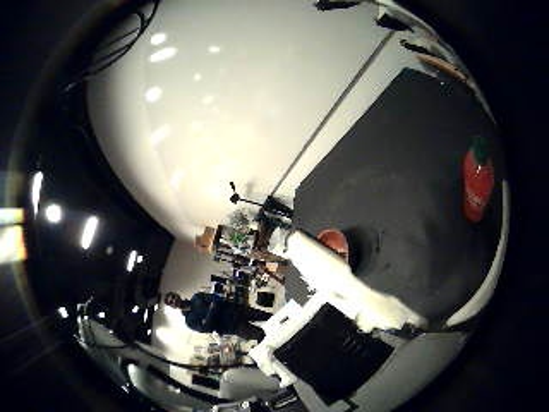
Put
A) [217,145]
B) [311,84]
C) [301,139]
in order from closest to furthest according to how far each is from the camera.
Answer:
1. [311,84]
2. [301,139]
3. [217,145]

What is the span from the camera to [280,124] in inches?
28.93

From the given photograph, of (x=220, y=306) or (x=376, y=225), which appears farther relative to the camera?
(x=220, y=306)

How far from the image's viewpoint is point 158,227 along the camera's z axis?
3726mm

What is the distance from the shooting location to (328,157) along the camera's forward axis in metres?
0.798

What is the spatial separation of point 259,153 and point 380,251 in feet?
2.979

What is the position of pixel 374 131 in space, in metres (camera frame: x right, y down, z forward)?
(0.457, -0.325, 0.452)

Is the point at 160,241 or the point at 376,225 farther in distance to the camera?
the point at 160,241

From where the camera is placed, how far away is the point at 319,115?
64.2cm

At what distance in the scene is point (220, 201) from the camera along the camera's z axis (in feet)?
5.220

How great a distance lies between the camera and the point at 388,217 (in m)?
0.320

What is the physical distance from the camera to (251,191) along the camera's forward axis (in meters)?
1.321

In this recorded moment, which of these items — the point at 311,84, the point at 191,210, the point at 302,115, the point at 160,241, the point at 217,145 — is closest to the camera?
the point at 311,84

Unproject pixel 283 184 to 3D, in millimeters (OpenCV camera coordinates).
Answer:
(95, -168, 1166)

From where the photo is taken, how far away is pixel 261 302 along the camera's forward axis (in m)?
2.367

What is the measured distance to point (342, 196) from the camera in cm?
56.6

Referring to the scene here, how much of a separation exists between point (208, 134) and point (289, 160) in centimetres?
63.7

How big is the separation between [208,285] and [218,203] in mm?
4409

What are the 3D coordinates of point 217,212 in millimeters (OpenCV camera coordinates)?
(-821, 124, 1845)

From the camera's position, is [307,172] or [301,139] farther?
[307,172]

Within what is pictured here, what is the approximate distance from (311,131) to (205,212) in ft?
6.132

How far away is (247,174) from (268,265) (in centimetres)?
173.4

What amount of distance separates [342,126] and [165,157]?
159.4 centimetres
